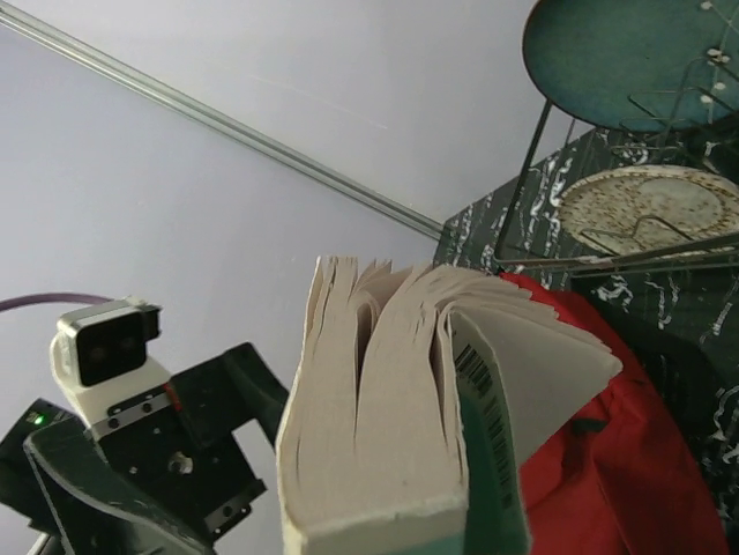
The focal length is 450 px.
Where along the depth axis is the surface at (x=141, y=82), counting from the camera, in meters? ~0.754 m
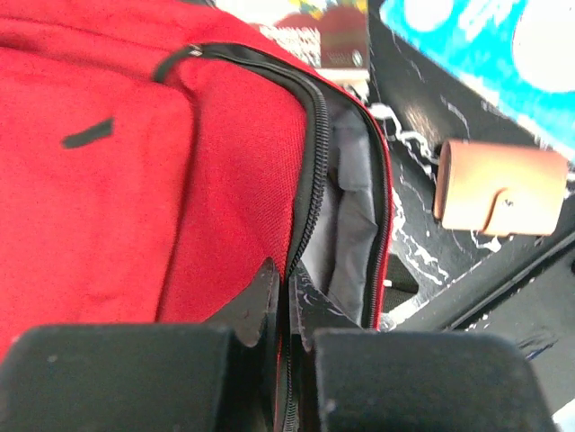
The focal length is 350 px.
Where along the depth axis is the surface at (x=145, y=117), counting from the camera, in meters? ~0.247 m
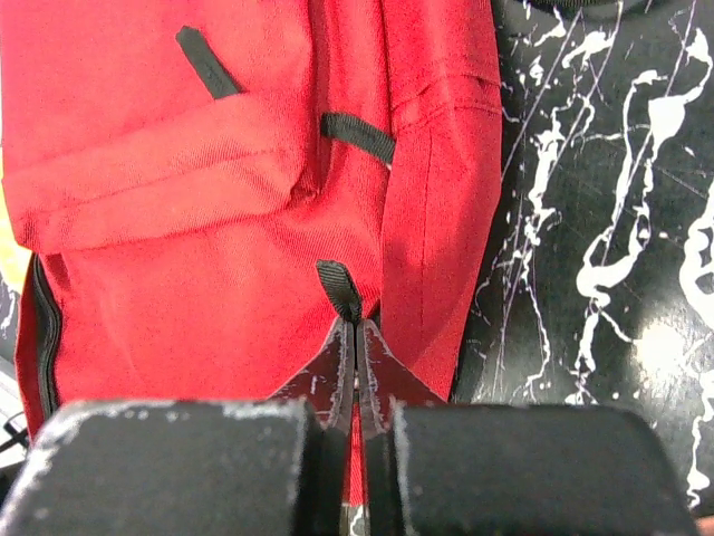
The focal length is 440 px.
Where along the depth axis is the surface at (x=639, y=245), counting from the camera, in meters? ~0.193 m
